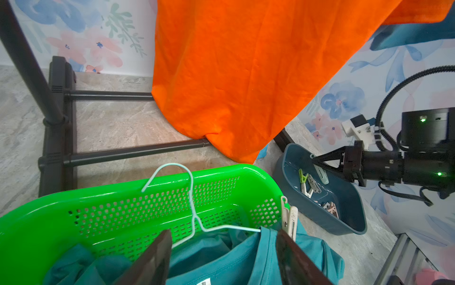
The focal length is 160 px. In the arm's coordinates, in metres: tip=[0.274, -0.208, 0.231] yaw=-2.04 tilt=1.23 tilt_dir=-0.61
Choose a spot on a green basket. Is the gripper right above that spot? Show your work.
Green basket: pixel (112, 219)
Spot straight below the gripper: (176, 271)
Error right in the picture ≈ -0.099 m
Error up in the picture ≈ 0.051 m
Picture right, in the arm's axes = (cos(yaw), sin(yaw)) = (cos(-2.04), sin(-2.04)) = (-0.452, -0.892)
Picture up, in the arm's axes = (-sin(yaw), cos(yaw)) = (0.892, -0.452)
Move = error right × picture right + error up × picture up = -0.099 × (-0.452, -0.892) + 0.051 × (0.892, -0.452) = (0.090, 0.065) m
New position = tip + move = (0.274, -0.208) + (0.090, 0.065) = (0.364, -0.143) m
Length of the move = √(0.090² + 0.065²) = 0.111 m
Lined up (within 0.02 m)? 0.111 ≥ 0.02, so no
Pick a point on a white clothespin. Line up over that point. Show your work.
White clothespin: pixel (289, 215)
Spot straight below the gripper: (176, 271)
Error right in the picture ≈ 0.149 m
Error up in the picture ≈ 0.064 m
Picture right, in the arm's axes = (cos(yaw), sin(yaw)) = (cos(-2.04), sin(-2.04)) = (-0.452, -0.892)
Picture up, in the arm's axes = (-sin(yaw), cos(yaw)) = (0.892, -0.452)
Move = error right × picture right + error up × picture up = 0.149 × (-0.452, -0.892) + 0.064 × (0.892, -0.452) = (-0.010, -0.162) m
New position = tip + move = (0.274, -0.208) + (-0.010, -0.162) = (0.264, -0.370) m
Length of the move = √((-0.010)² + (-0.162)²) = 0.162 m
Lined up already (within 0.02 m)? 0.162 ≥ 0.02, so no
